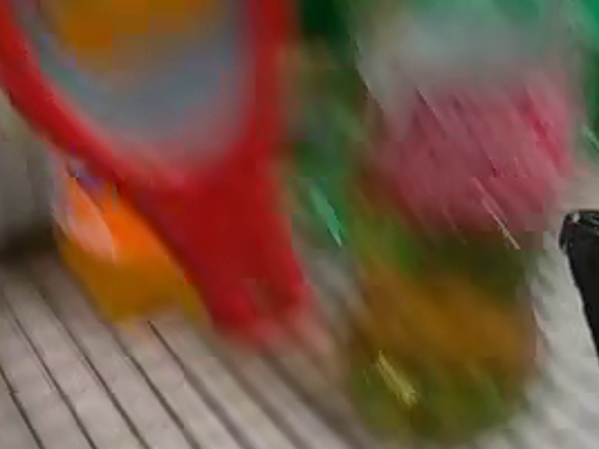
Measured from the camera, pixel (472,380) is 23 centimeters away.
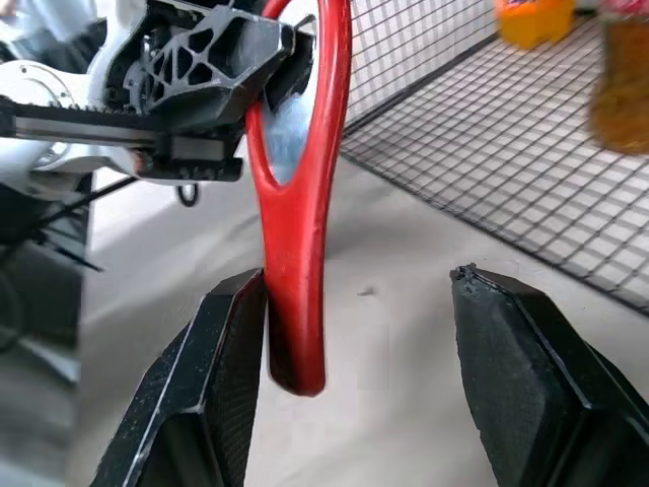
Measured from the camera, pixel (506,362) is 7 centimeters away.
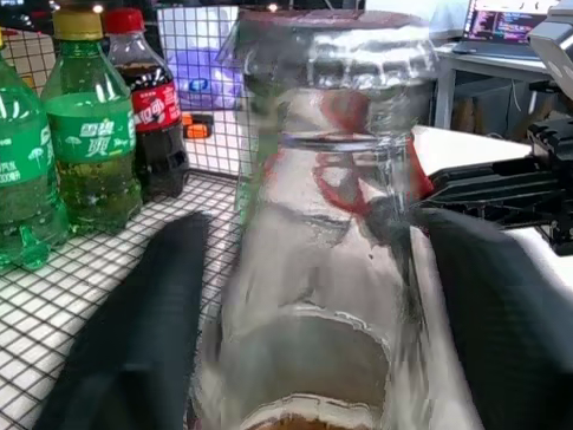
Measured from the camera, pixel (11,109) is 27 centimeters away.
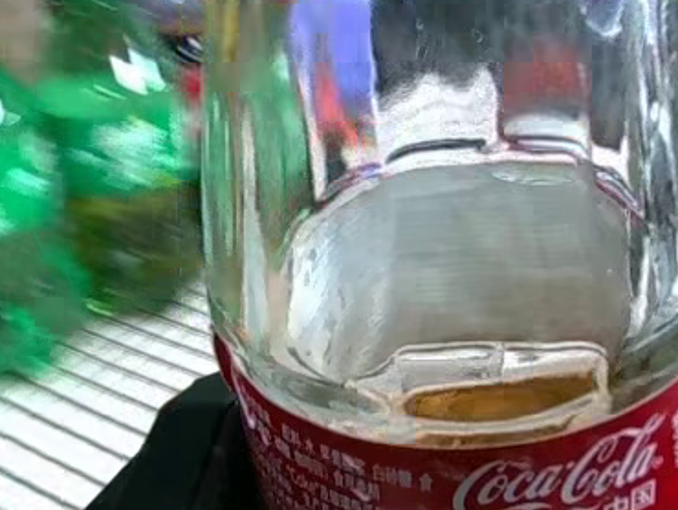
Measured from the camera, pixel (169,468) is 7 centimeters away.
